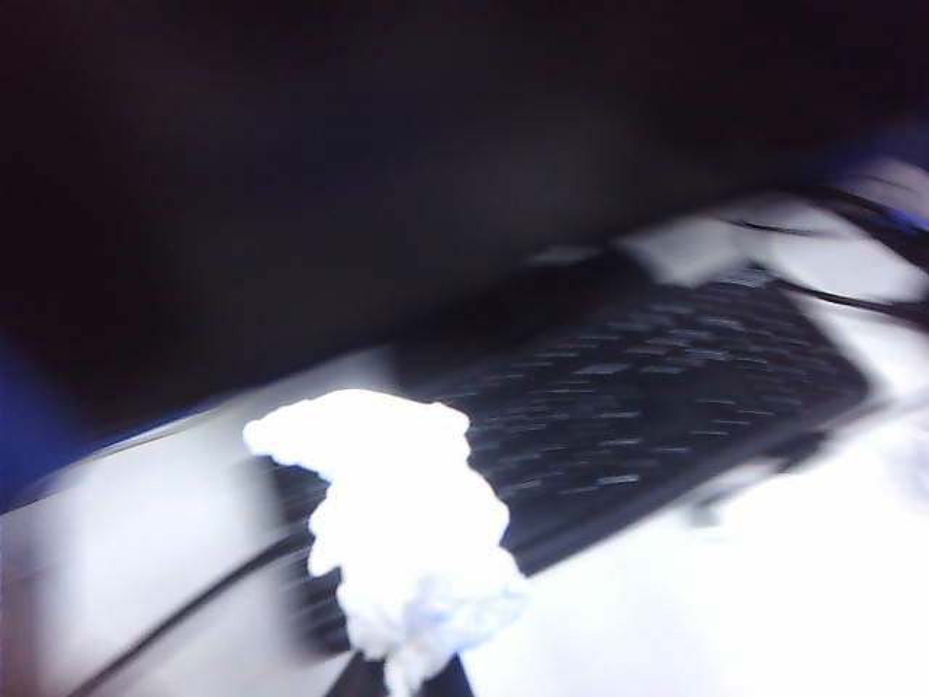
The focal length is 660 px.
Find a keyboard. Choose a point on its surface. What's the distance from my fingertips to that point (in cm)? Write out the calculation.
Where the fingertips would meet: pixel (412, 614), depth ≈ 9.5 cm
Keyboard: pixel (614, 413), depth ≈ 47.4 cm
Forward = object depth − fingertip depth = 47.4 − 9.5 = 37.9 cm
Right of the fingertips ≈ 10.9 cm
Down from the fingertips ≈ 0.7 cm
Straight-line distance = √(forward² + right² + down²) = √(37.9² + 10.9² + 0.7²) = 39.4 cm
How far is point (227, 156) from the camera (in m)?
0.303
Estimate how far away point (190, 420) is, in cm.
55.1
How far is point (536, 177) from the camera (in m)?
0.393
